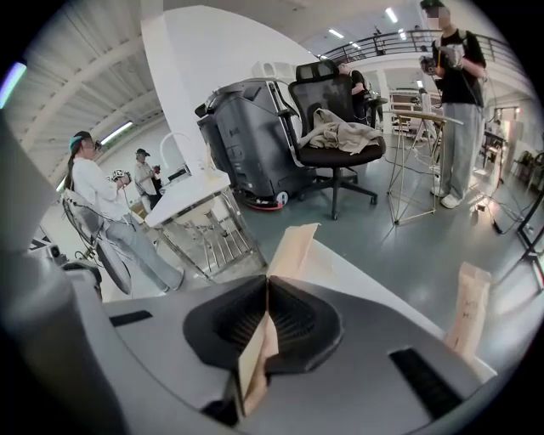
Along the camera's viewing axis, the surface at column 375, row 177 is one hundred thirteen centimetres out.
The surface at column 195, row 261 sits one hundred thirty-three centimetres from the camera.
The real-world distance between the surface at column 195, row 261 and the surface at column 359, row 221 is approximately one hundred sixty-five centimetres.
